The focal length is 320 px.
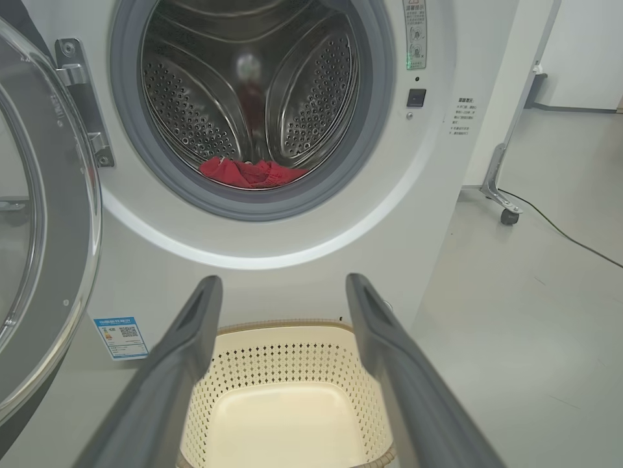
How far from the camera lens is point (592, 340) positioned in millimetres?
694

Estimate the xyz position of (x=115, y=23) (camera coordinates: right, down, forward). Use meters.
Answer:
(-0.188, -0.204, 0.274)

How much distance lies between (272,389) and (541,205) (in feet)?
3.882

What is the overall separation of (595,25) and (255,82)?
292.3 cm

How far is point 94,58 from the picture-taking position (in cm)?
28.7

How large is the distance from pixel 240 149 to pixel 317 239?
36.4cm

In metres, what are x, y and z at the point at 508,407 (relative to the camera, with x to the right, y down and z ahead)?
(0.330, 0.291, 0.551)

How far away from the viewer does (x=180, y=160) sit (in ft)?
1.291

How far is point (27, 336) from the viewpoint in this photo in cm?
21.6

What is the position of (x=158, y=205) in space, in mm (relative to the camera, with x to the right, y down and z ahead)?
(-198, -36, 388)

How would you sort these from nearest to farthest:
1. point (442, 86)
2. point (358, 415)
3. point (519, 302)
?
point (442, 86) < point (358, 415) < point (519, 302)

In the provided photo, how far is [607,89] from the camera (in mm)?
2530

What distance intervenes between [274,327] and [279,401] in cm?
13.5

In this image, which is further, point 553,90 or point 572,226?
point 553,90

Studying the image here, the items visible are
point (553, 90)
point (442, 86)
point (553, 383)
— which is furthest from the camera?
point (553, 90)

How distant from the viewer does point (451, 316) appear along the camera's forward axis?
0.716 m

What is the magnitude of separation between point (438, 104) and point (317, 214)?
0.203m

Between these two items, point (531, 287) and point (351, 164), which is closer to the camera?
point (351, 164)

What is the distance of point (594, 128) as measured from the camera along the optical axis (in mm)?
2164

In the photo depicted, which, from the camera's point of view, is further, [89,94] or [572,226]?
[572,226]

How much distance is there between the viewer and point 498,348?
0.655 meters

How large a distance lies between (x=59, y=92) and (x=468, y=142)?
42.7cm

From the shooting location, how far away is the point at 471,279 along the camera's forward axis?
826 mm
